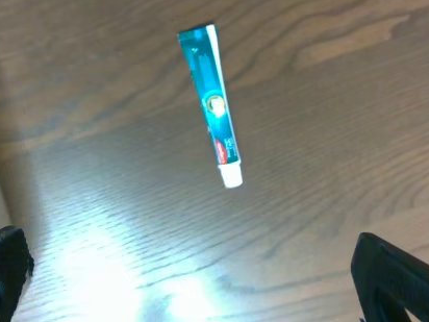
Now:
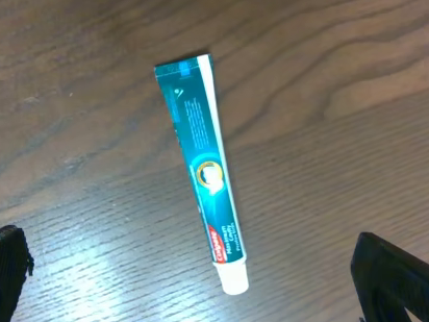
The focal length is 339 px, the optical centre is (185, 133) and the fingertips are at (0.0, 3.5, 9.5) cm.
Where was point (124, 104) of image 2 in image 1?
[157, 59]
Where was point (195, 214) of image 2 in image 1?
[205, 134]
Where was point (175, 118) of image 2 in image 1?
[192, 67]
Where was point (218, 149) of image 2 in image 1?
[221, 88]
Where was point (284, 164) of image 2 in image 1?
[265, 101]
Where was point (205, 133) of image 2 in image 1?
[212, 77]
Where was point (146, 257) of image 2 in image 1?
[171, 167]
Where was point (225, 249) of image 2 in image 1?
[226, 154]
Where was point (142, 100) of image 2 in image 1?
[169, 57]
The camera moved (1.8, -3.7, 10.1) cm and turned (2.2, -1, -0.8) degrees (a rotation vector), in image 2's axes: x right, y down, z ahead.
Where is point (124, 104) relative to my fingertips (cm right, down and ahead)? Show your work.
Same point in image 1: (157, 59)
Lens distortion: small
Without the rotation = (157, 59) rotated by (-2.2, 1, 0.8) degrees = (164, 72)
Shift in x = 164 - 124 = 40 px
Pixels from centre = 164 - 185 = -21 px
Depth = (focal length * move right - pixels from centre * move ahead) / shift = (339 * 1.8 - (-21) * 10.1) / 40 = (610.2 - (-212.1)) / 40 = 822.3 / 40 = 20.6 cm
Right of the camera = (x - centre x) * depth / focal length = (124 - 185) * 20.6 / 339 = -3.7 cm
Down from the camera = (y - centre y) * depth / focal length = (104 - 133) * 20.6 / 339 = -1.8 cm
From the fingertips = (right, down, depth) - fingertips = (-3.7, -1.8, 20.6) - (0.0, 3.5, 9.5) = (-3.7, -5.3, 11.1) cm
Between the fingers? no
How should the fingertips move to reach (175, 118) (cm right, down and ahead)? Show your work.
Same point in image 1: (192, 67)
Lens distortion: small
Without the rotation = (192, 67) rotated by (-2.2, 1, 0.8) degrees = (199, 81)
Shift in y = 81 - 118 = -37 px
Pixels from centre = 81 - 133 = -52 px
Depth = (focal length * move down - pixels from centre * move ahead) / shift = (339 * (-3.7) - (-52) * 10.1) / (-37) = (-1254.3 - (-525.2)) / (-37) = -729.1 / (-37) = 19.7 cm
Right of the camera = (x - centre x) * depth / focal length = (175 - 185) * 19.7 / 339 = -0.6 cm
Down from the camera = (y - centre y) * depth / focal length = (118 - 133) * 19.7 / 339 = -0.9 cm
From the fingertips = (right, down, depth) - fingertips = (-0.6, -0.9, 19.7) - (0.0, 3.5, 9.5) = (-0.6, -4.4, 10.2) cm
Between the fingers? no
